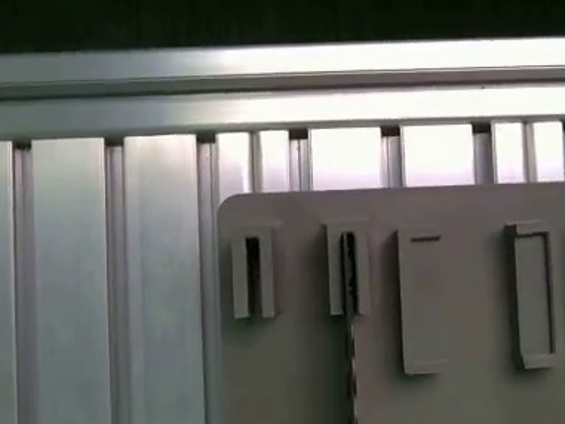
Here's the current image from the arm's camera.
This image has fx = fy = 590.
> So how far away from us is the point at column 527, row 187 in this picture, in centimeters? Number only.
24.2
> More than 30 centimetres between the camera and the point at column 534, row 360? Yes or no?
No.
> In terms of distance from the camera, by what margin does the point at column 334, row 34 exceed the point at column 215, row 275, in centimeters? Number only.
84.2
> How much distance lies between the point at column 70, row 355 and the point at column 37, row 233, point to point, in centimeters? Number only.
5.3
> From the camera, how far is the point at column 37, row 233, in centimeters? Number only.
25.5
